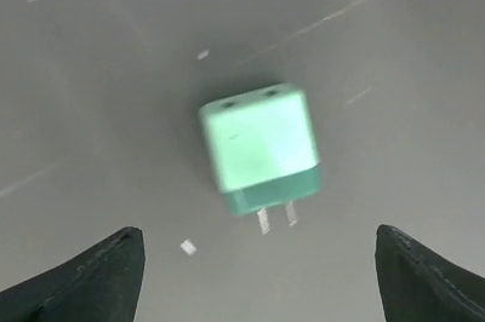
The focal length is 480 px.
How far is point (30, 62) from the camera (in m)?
0.182
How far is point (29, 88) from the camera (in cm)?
18.5
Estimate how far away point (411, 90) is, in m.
0.218
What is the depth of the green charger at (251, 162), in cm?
19.0
